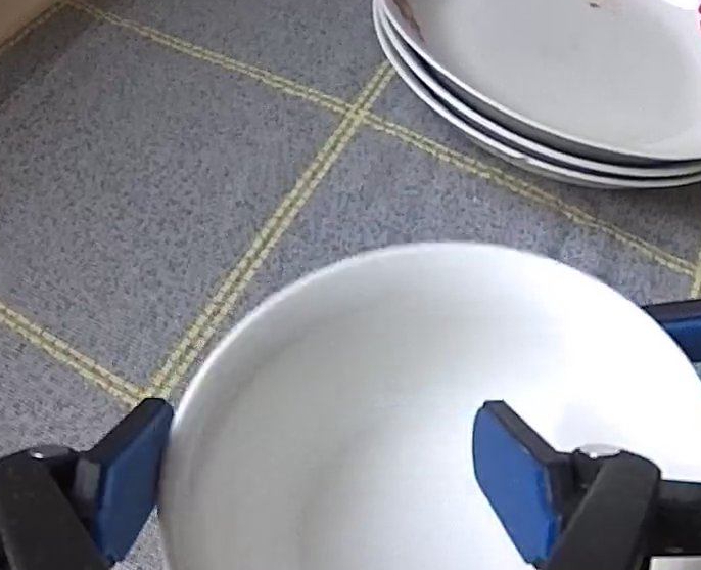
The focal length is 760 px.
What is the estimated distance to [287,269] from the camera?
0.875 feet

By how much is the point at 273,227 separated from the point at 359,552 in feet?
0.484

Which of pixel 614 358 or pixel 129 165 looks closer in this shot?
pixel 614 358

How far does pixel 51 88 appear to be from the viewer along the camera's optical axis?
30.7 cm

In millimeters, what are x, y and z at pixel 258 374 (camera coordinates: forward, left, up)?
(147, 18, -17)

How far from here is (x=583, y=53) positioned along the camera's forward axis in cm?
31.8

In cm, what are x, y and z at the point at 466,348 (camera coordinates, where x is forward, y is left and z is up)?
(16.2, -2.5, -1.4)

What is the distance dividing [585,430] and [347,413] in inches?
1.97

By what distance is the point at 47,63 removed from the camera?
1.033 ft

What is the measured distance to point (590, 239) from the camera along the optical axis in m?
0.282

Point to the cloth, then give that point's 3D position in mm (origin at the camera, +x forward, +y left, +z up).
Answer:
[91,160], at (288, 102, 48)

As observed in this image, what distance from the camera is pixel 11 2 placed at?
0.340 meters

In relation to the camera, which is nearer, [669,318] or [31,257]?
[669,318]

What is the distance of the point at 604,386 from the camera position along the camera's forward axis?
0.153m

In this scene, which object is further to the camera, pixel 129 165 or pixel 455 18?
pixel 455 18

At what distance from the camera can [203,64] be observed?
0.319 metres

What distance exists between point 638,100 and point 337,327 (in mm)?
214

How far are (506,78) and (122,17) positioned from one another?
0.180 m
